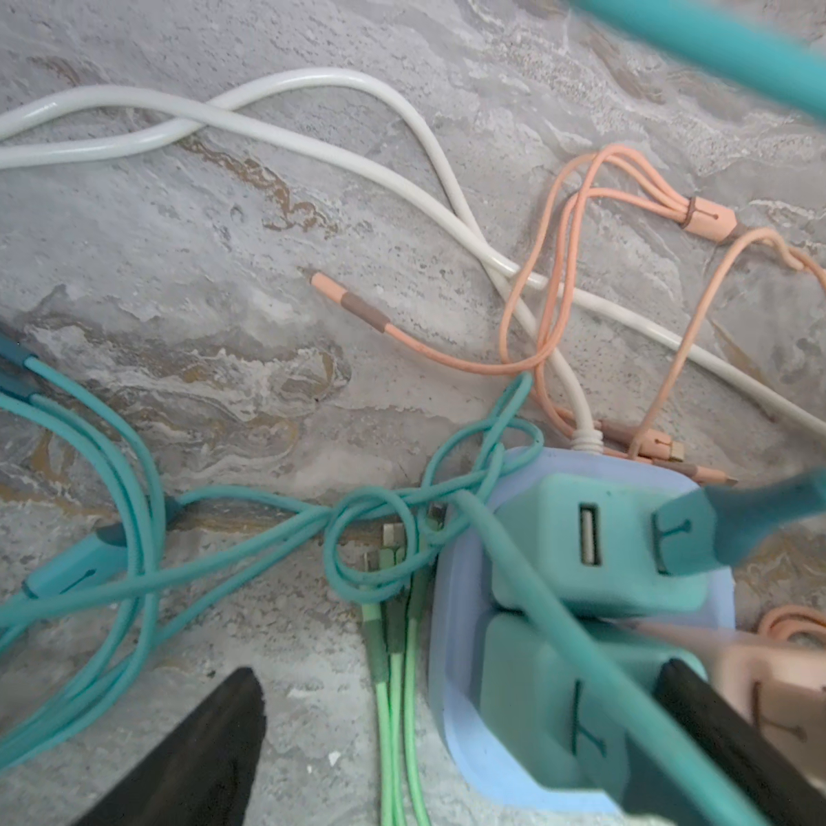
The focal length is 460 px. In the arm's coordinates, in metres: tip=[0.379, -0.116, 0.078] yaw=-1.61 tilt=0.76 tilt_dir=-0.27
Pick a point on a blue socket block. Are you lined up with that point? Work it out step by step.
Blue socket block: at (457, 714)
Going straight down, the gripper lands at: (425, 655)
Gap right in the image ≈ 0.008 m
Gap up in the image ≈ -0.013 m
Image right, in the arm's axes = (cos(yaw), sin(yaw)) = (cos(-1.61), sin(-1.61)) = (-0.039, -0.999)
Image up, in the arm's axes = (-sin(yaw), cos(yaw)) = (0.999, -0.039)
Move = gap right × image right + gap up × image up = 0.008 × (-0.039, -0.999) + (-0.013) × (0.999, -0.039) = (-0.013, -0.007) m
Goal = tip + move = (0.379, -0.116) + (-0.013, -0.007) = (0.366, -0.123) m
Distance to move = √((-0.013)² + (-0.007)²) = 0.015 m
Lined up (within 0.02 m)? 0.015 < 0.02, so yes
